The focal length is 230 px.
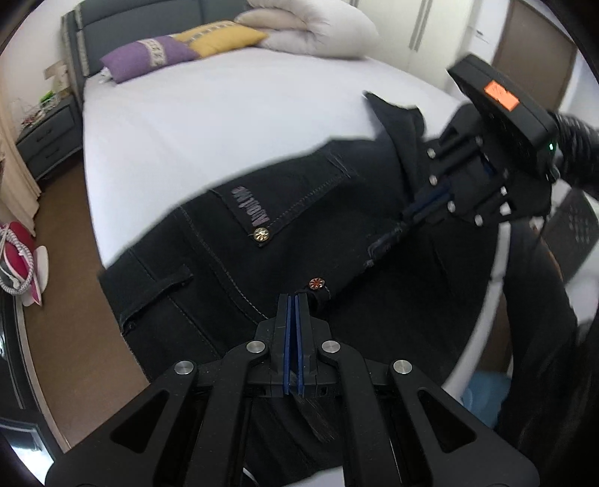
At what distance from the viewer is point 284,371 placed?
0.069 m

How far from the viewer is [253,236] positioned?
199 mm

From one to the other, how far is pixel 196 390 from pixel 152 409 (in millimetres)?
17

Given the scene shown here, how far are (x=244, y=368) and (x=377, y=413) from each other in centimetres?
4.3

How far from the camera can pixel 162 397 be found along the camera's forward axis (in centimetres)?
5.1

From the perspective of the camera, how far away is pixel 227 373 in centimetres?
6.2

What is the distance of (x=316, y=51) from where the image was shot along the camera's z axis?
899 millimetres

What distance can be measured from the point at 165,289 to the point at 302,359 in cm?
14.2

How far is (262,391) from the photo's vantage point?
64 millimetres

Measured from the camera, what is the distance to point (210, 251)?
189mm

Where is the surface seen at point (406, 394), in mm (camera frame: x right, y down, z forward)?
(33, 44, 52)

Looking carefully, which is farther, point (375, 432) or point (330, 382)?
point (330, 382)

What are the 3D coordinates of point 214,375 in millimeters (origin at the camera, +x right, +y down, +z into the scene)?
(-27, 44, 65)

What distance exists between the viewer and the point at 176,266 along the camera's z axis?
18.0 cm

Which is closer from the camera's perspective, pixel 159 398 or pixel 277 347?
pixel 159 398
